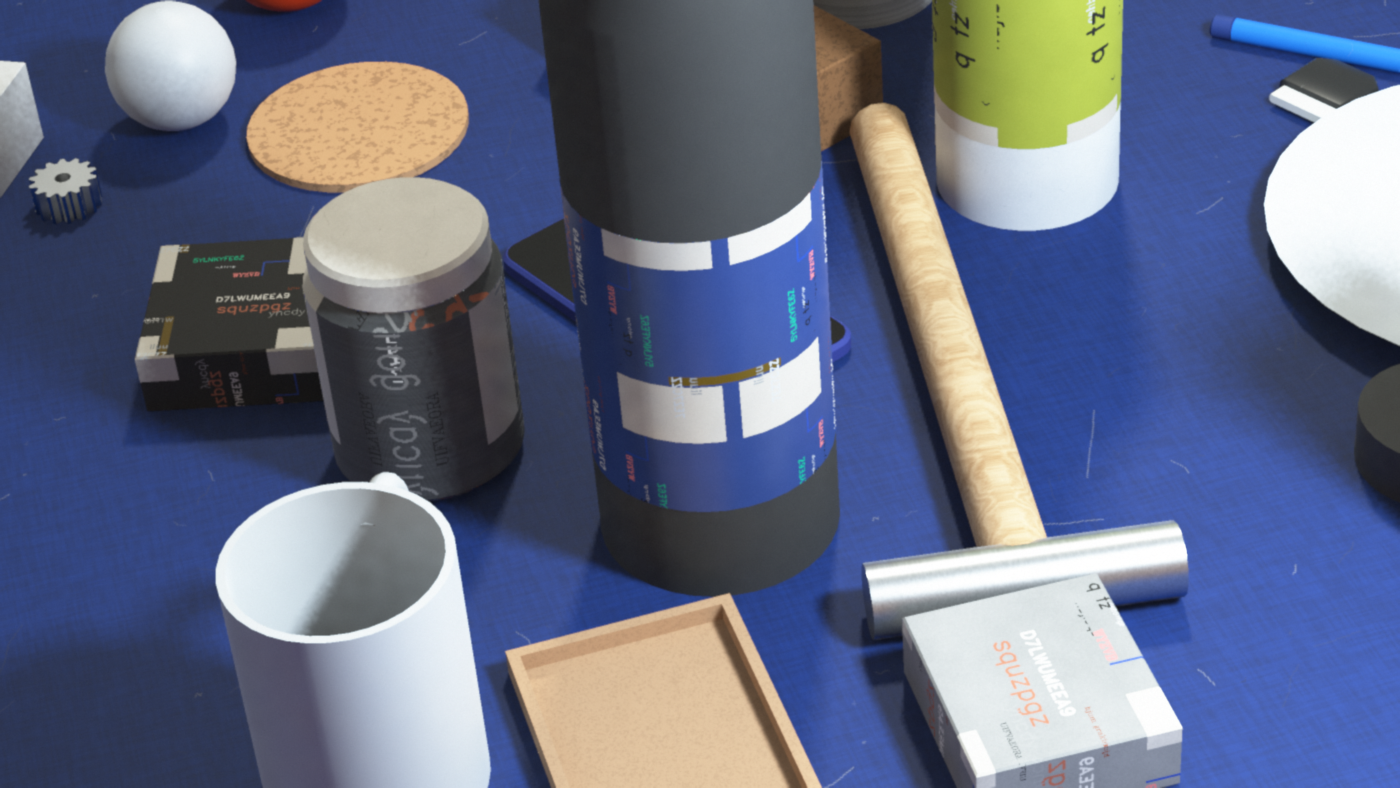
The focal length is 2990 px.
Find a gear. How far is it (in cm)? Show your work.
Location: (65, 191)
Edge pixels: (33, 200), (98, 183)
Span in the image = √((98 - 33)² + (200 - 183)²) = 67 px
Physical span ≈ 2.8 cm
Distance = focal length · physical span / span in the image = 2990 · 2.8 / 67 = 125.0 cm
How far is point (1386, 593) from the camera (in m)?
1.040
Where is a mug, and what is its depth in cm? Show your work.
Location: (363, 681)
Edge pixels: (234, 662), (467, 624)
Span in the image = √((467 - 234)² + (662 - 624)²) = 236 px
Physical span ≈ 7.4 cm
Distance = focal length · physical span / span in the image = 2990 · 7.4 / 236 = 93.8 cm
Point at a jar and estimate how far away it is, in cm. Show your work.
Location: (413, 336)
Edge pixels: (315, 352), (510, 326)
Span in the image = √((510 - 315)² + (352 - 326)²) = 197 px
Physical span ≈ 7.1 cm
Distance = focal length · physical span / span in the image = 2990 · 7.1 / 197 = 107.8 cm
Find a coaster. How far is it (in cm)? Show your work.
Location: (357, 126)
Edge pixels: (249, 149), (465, 101)
Span in the image = √((465 - 249)² + (149 - 101)²) = 221 px
Physical span ≈ 9.7 cm
Distance = focal length · physical span / span in the image = 2990 · 9.7 / 221 = 131.2 cm
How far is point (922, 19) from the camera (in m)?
1.356
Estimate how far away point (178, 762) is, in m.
1.016
